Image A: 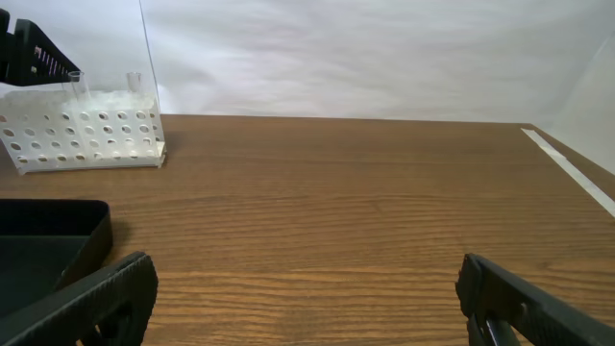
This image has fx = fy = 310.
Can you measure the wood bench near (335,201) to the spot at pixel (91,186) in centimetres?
31.6 cm.
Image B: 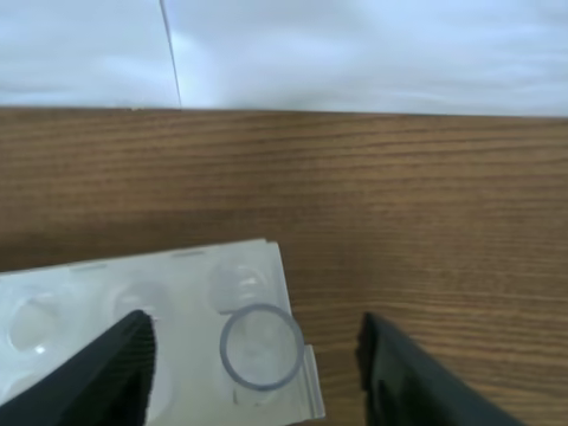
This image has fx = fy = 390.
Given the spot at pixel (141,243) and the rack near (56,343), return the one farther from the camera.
The spot at pixel (141,243).
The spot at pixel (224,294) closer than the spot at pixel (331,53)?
Yes.
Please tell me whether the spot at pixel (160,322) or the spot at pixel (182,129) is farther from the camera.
The spot at pixel (182,129).
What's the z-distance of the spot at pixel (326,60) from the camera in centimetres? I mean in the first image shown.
57.4 cm.
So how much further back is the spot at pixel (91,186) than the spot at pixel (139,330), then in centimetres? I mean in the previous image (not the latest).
31.3 cm.
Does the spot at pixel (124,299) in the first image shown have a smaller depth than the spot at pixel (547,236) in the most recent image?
Yes.
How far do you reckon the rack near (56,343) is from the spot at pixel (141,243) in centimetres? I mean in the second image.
11.8 cm.
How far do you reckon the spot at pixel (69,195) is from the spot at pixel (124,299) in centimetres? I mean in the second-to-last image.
39.2 cm.
